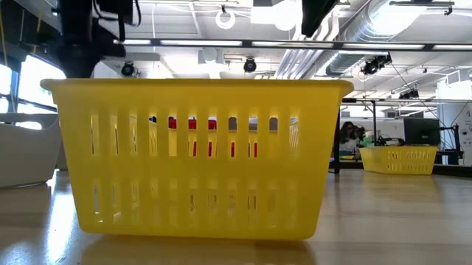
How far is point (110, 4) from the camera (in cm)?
46.5
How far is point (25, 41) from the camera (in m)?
0.47
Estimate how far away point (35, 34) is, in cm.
45.8
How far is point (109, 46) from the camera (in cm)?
44.1
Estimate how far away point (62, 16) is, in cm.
44.2
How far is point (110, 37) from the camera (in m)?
0.53
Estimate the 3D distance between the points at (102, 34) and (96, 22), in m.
0.03
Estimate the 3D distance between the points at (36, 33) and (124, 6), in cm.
17.3
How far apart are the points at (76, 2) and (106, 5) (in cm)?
4.9
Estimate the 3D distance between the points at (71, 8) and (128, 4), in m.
0.10
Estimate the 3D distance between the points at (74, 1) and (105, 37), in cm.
8.7
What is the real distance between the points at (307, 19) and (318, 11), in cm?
2.4
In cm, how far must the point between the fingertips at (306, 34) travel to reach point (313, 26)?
2.4
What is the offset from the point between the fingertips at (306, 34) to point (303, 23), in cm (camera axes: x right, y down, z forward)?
-1.3, -0.9, -2.5
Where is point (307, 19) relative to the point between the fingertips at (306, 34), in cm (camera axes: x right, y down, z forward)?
-0.8, -1.4, -3.2
